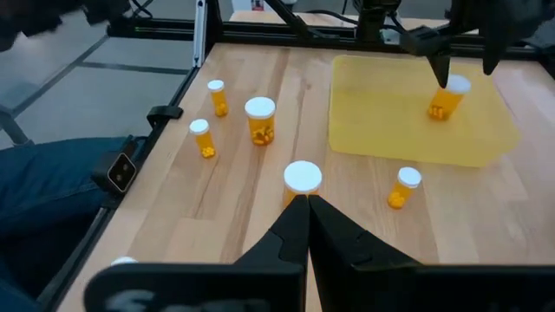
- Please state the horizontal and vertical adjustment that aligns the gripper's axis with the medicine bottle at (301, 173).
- right: 16 millimetres, then down: 81 millimetres
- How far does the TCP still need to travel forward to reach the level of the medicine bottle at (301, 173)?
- 212 millimetres
